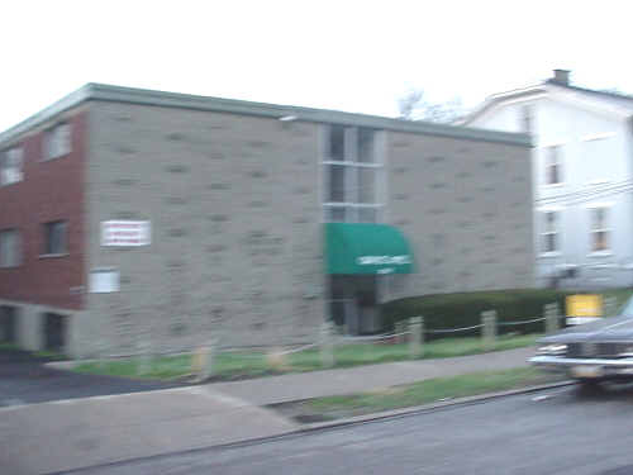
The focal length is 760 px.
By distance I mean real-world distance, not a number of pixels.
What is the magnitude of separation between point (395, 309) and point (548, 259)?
45.2 ft

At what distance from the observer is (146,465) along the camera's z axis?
765cm

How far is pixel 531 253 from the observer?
76.7 ft

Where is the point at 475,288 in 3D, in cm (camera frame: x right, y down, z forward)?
(460, 147, 2185)

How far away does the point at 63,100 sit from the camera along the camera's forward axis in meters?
17.2

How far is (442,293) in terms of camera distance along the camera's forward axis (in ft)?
68.6

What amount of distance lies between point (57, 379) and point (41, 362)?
2855mm

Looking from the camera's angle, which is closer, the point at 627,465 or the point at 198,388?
the point at 627,465

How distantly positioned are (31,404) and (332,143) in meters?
11.5

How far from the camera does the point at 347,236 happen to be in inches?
735

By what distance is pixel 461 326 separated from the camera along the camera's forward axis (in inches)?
745

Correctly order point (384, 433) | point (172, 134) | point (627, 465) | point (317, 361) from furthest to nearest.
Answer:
point (172, 134) > point (317, 361) > point (384, 433) > point (627, 465)

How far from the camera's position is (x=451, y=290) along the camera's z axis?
2135 centimetres

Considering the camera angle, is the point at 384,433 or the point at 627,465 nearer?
the point at 627,465

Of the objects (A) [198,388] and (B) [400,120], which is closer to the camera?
(A) [198,388]

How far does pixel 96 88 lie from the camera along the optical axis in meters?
15.9

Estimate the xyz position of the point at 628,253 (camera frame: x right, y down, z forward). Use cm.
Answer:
(1173, 62, 2828)

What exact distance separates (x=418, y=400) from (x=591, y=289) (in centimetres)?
2066

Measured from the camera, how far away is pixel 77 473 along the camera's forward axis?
7454mm

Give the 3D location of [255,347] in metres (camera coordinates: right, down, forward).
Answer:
(-1.43, 2.57, 17.71)

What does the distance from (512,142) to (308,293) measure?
28.5 feet

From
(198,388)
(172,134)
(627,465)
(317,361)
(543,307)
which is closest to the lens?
(627,465)

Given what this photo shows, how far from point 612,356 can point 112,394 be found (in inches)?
273
